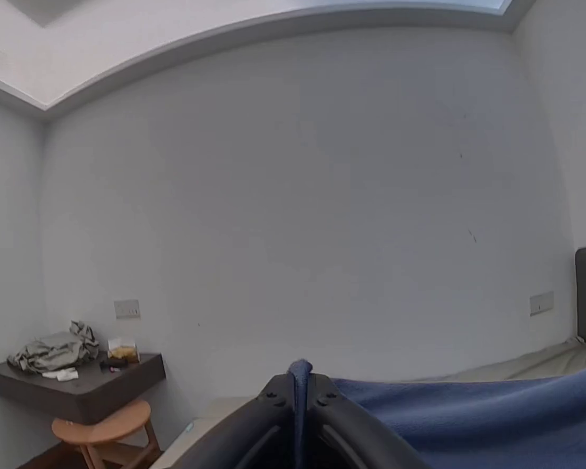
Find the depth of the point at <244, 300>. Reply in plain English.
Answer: Around 4.5 feet.
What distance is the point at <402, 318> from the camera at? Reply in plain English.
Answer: About 4.2 feet from the camera.
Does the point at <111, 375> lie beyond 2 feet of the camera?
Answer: yes
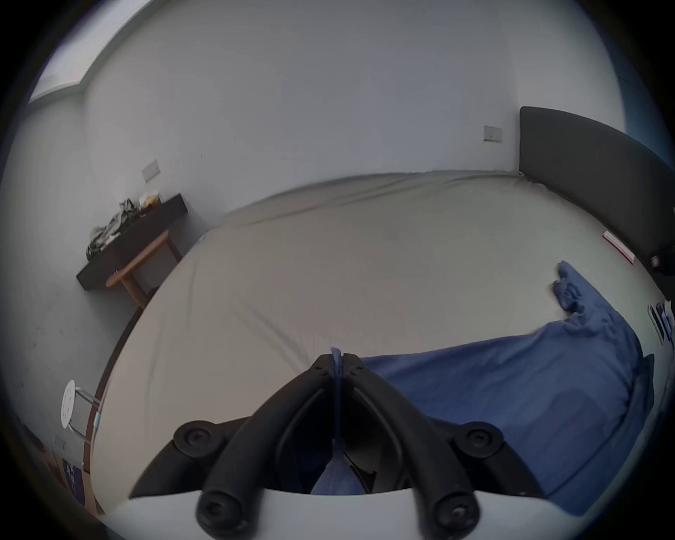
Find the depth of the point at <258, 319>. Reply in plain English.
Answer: Around 1.2 feet.
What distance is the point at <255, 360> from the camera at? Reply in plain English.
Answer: About 0.9 feet from the camera.
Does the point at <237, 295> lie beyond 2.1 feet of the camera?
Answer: no
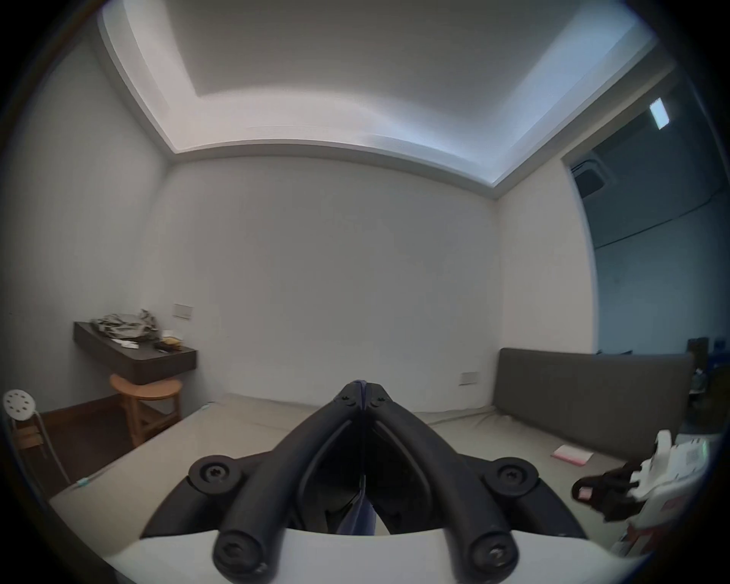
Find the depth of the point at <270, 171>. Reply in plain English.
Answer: Around 4.8 feet.
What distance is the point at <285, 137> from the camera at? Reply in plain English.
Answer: About 4.6 feet from the camera.
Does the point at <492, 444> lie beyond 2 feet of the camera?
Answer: yes
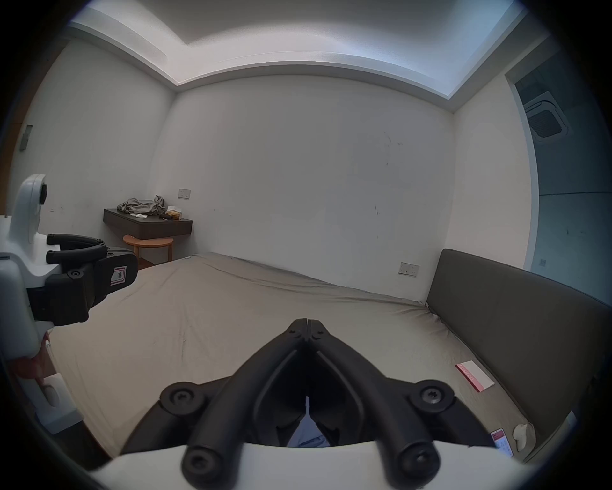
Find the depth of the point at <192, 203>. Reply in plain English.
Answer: Around 5.1 feet.
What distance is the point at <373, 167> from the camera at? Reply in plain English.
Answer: About 4.2 feet from the camera.
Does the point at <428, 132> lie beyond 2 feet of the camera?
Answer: yes
